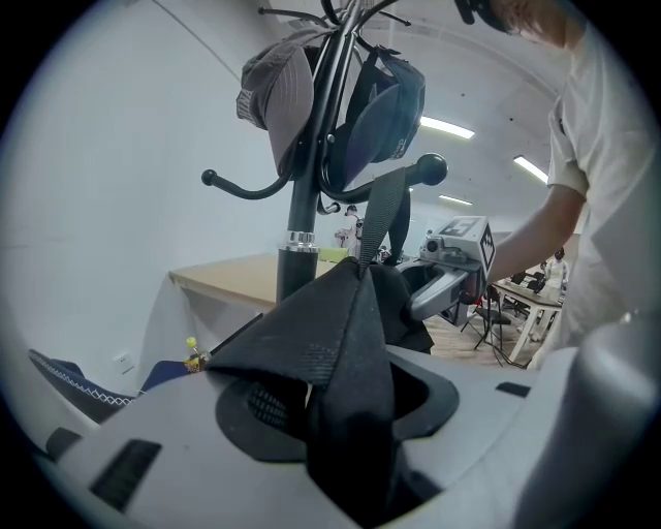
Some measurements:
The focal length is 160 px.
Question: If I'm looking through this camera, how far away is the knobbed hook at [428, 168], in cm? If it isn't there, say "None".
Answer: 8.4 centimeters.

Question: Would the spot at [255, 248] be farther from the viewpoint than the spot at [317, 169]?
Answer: Yes.

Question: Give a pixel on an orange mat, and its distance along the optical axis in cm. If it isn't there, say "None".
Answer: None

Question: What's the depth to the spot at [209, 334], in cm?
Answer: I'd estimate 95.3 centimeters.

